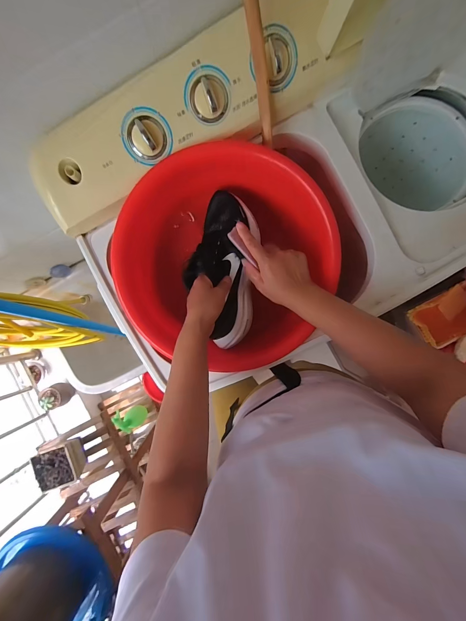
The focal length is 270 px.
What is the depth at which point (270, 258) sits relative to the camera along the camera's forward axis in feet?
1.409

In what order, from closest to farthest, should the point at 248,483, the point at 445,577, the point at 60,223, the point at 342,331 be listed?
the point at 445,577 < the point at 248,483 < the point at 342,331 < the point at 60,223

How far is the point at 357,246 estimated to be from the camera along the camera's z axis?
0.494 meters

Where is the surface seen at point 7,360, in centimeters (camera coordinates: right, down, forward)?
(-90.4, 19.9, 106.4)

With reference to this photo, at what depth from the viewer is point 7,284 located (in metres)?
0.882

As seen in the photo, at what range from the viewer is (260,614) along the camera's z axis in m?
0.162

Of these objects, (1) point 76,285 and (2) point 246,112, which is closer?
(2) point 246,112

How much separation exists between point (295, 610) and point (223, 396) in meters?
0.551

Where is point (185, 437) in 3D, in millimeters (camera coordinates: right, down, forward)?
(-63, 166, 348)

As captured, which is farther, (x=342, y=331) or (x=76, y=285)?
(x=76, y=285)

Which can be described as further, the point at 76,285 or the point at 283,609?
the point at 76,285

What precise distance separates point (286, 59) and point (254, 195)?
0.192 m

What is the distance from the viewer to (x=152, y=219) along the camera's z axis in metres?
0.462

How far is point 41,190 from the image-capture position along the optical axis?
0.418m

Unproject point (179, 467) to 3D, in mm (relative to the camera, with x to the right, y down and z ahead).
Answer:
(-66, 197, 332)

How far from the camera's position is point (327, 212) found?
0.439m

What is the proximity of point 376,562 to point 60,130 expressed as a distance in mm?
596

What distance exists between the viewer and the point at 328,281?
0.462 meters

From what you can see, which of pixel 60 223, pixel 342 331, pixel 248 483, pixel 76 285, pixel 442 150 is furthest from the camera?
pixel 76 285

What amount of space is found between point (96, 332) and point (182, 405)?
1.660ft

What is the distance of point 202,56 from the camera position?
419 millimetres

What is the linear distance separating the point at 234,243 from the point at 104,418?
0.765 m

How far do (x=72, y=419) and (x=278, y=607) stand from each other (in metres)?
1.243
